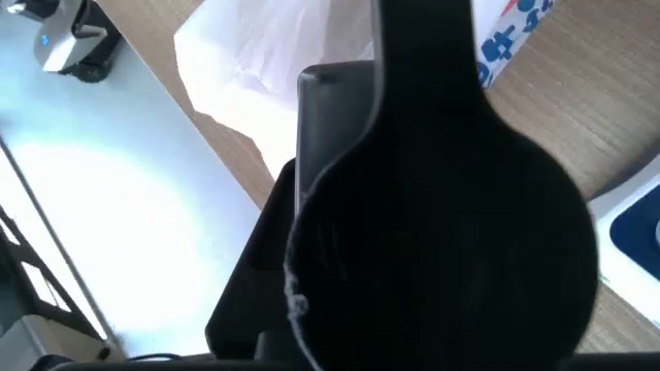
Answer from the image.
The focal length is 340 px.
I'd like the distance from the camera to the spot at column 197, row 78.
Approx. 0.218 m.
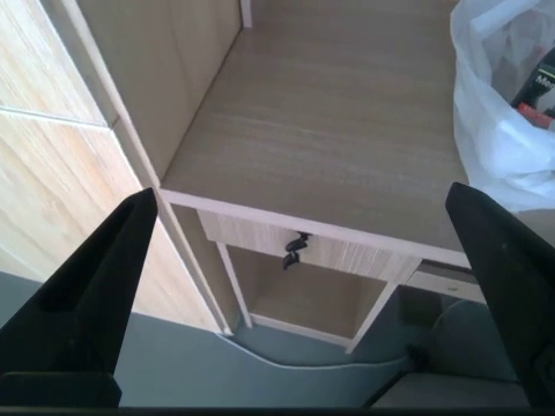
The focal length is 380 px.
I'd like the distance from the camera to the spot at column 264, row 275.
Approx. 0.916 m.
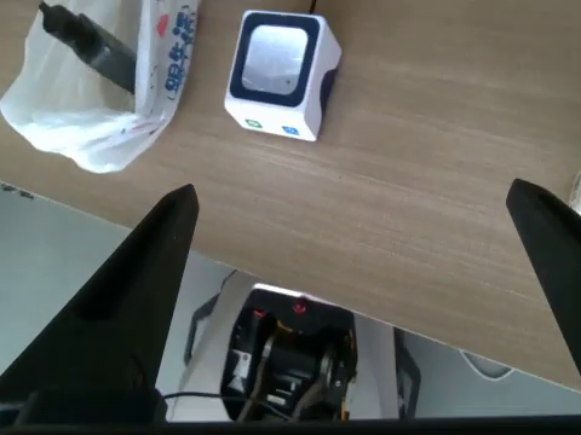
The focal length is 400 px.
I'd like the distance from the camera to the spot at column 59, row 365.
Approx. 0.071 m.
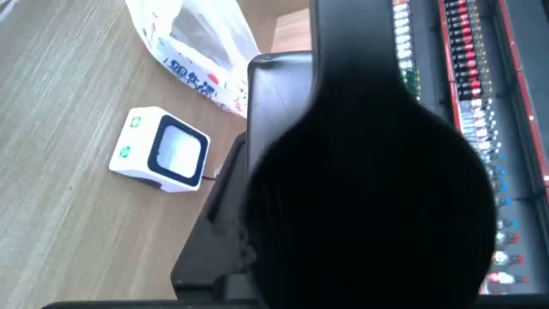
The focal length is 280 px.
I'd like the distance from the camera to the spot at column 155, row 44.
Approx. 0.431 m.
